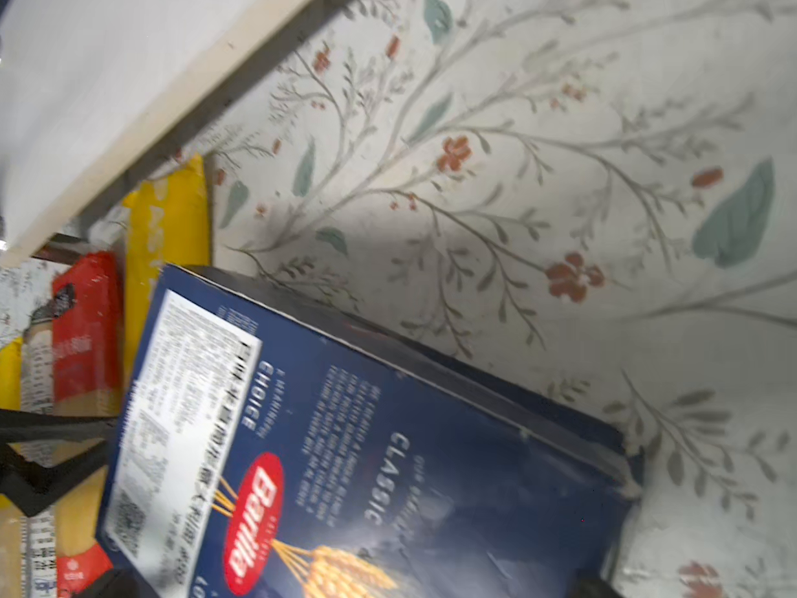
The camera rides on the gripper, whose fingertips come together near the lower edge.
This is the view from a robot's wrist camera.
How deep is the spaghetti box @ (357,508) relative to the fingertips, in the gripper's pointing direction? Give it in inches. 1.5
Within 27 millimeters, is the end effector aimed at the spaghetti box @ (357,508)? yes
